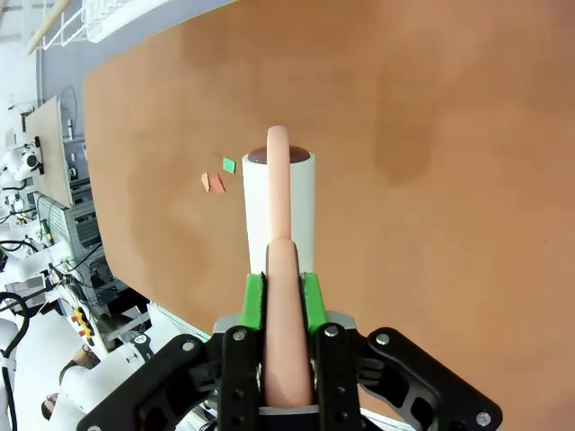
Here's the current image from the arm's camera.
Question: Estimate depth: the spot at <480, 174>. No need to be exact.
Answer: 27 centimetres

Question: Estimate depth: the spot at <101, 216>. No need to be exact.
Answer: 81 centimetres

Question: Estimate depth: the spot at <554, 321>. No need to be exact.
Answer: 25 centimetres

